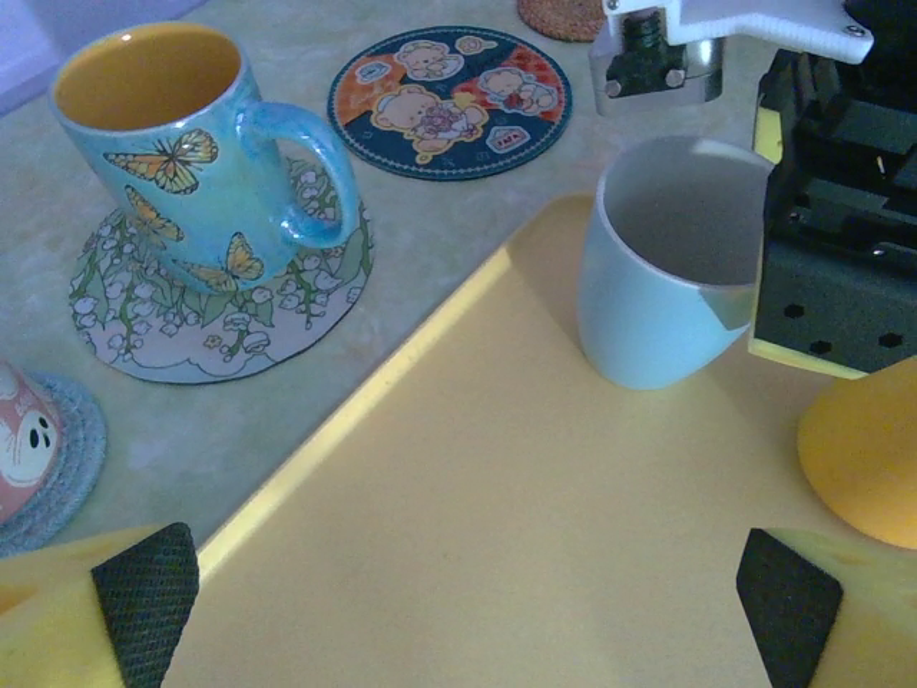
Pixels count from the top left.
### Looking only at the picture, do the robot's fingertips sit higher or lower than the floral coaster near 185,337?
lower

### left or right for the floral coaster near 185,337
left

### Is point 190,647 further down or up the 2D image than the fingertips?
down

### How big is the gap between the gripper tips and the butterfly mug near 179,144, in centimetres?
21.6

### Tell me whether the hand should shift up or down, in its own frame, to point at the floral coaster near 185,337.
down

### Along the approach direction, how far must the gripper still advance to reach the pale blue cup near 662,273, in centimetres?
11.8

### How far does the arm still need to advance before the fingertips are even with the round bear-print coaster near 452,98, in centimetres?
38.7

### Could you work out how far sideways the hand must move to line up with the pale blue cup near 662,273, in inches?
2.7 to the right

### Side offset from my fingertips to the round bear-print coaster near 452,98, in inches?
0.5 to the left

